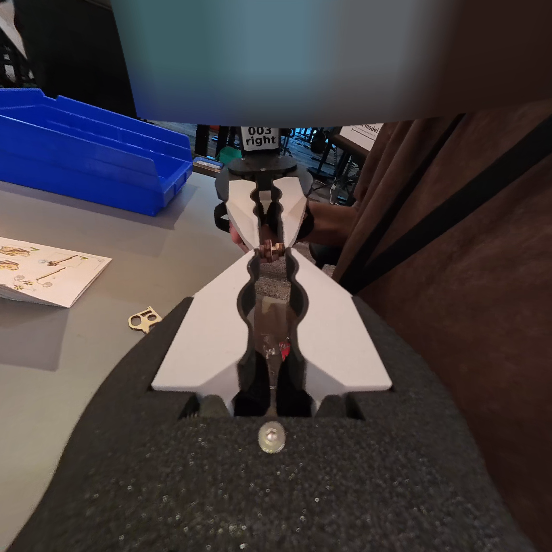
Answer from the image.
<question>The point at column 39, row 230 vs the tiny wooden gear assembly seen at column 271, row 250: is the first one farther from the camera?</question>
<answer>yep</answer>
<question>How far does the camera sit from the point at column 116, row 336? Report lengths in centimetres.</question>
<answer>It's about 23.4cm away.</answer>
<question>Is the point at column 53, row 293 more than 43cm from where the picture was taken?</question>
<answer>nope</answer>
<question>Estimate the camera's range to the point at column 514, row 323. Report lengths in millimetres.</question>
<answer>135mm, roughly.</answer>
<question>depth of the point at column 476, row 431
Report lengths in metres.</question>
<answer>The depth is 0.148m.</answer>
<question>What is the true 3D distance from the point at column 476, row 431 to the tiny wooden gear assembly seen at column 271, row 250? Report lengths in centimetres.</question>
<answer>~17.5cm</answer>
